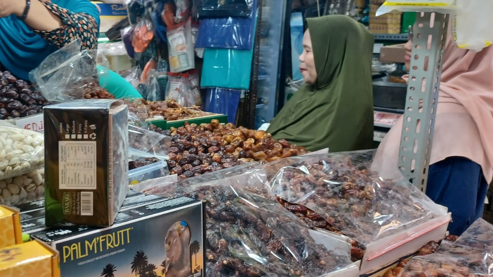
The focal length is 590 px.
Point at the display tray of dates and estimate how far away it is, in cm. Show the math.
Pixel: (356, 203)
Opposite edges: (266, 169), (444, 235)
Span in the image = sqrt((444 - 266)^2 + (235 - 169)^2) = 190 px
True span: about 36.3 cm
Depth = focal length * true span / span in the image = 590 * 36.3 / 190 = 112.7 cm
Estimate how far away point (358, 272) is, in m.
0.944
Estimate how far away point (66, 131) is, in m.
0.685
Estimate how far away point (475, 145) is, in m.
1.504
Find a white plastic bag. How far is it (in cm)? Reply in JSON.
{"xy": [475, 6], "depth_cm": 109.6}
